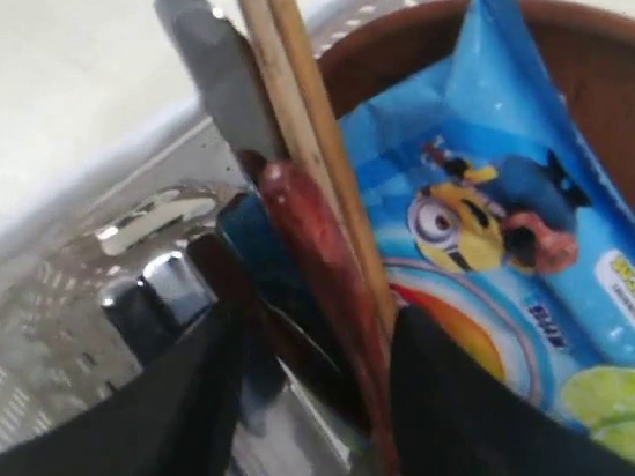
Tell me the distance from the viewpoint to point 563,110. 0.105 m
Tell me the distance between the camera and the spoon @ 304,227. 0.099 m
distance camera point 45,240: 0.175 m
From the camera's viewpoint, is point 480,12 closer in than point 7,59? yes
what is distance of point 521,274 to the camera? 0.120 m
